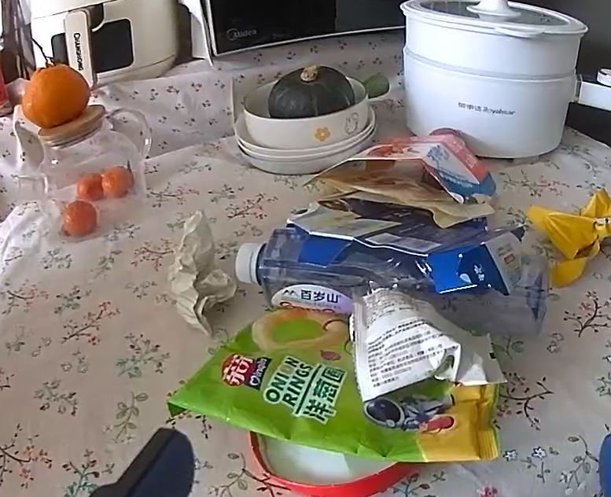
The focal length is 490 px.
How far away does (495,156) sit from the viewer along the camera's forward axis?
1.774 ft

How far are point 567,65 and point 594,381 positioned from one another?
0.384 metres

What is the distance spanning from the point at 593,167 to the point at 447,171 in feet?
0.881

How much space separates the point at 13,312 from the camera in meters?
0.431

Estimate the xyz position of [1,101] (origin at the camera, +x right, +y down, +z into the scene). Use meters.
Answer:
(-0.512, -0.251, 0.661)

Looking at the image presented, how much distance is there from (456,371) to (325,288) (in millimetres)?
118

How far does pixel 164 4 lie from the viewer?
66.0 cm

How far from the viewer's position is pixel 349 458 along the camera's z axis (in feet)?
0.900

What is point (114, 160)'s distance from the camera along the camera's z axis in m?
0.574

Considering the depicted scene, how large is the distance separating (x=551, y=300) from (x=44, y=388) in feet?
1.407

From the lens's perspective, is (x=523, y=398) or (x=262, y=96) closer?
(x=523, y=398)

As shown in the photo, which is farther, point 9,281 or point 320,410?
point 9,281

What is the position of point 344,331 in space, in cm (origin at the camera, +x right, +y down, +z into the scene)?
(2.7, 5.8, 33.6)

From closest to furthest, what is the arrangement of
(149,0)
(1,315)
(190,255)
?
(190,255)
(1,315)
(149,0)

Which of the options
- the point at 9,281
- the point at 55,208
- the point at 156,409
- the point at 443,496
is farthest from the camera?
the point at 55,208

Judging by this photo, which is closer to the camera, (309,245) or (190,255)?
(309,245)

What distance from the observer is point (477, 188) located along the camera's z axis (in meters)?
0.439

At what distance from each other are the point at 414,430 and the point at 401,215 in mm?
196

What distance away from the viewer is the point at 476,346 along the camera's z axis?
27.4cm

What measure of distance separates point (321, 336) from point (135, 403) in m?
0.148

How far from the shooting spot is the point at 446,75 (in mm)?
512

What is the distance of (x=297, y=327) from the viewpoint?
33.8cm

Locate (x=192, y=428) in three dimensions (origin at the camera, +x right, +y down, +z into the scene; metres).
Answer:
(-0.081, 0.119, 0.307)
